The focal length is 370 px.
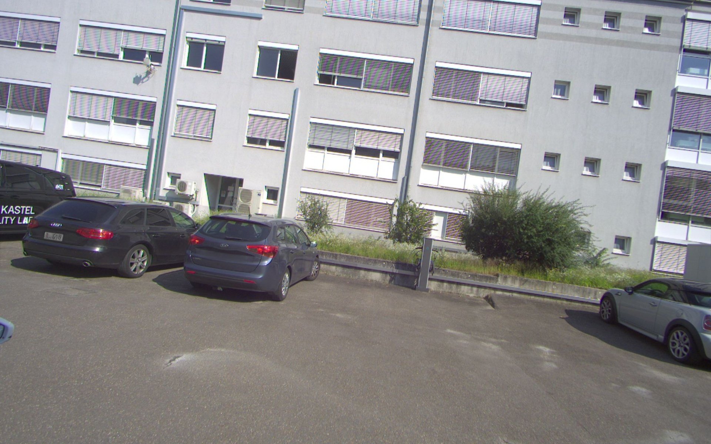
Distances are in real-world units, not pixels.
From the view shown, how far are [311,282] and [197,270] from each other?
360cm

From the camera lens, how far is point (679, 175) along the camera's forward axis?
60.6ft

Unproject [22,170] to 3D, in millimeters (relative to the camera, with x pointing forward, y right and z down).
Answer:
(17294, -15840, -2815)

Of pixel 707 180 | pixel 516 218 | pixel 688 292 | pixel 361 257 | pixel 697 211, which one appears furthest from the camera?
pixel 707 180

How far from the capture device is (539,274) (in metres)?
11.0

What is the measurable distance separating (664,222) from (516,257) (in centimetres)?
920

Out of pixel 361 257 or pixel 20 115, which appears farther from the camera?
pixel 20 115

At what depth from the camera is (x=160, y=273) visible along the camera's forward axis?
776 cm

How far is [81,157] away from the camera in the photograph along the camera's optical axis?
17197mm

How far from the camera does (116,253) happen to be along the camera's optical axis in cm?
648

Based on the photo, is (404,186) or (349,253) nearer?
(349,253)

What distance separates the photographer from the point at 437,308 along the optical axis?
826 cm

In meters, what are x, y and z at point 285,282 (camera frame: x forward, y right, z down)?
(6.79, -1.33, 0.90)

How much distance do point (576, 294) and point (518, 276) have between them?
1.56m

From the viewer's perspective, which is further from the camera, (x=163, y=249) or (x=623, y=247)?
(x=623, y=247)

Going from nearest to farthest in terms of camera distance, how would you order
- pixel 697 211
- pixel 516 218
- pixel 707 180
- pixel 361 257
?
pixel 361 257 < pixel 516 218 < pixel 697 211 < pixel 707 180

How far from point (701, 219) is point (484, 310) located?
45.4 feet

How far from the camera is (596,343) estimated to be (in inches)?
275

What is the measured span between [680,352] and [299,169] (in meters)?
13.9

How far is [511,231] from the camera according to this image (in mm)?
11580

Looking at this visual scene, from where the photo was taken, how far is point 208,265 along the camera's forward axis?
6.07 meters

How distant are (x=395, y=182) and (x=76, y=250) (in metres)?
12.2

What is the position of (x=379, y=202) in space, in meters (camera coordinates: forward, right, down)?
(16.33, 1.00, -1.29)
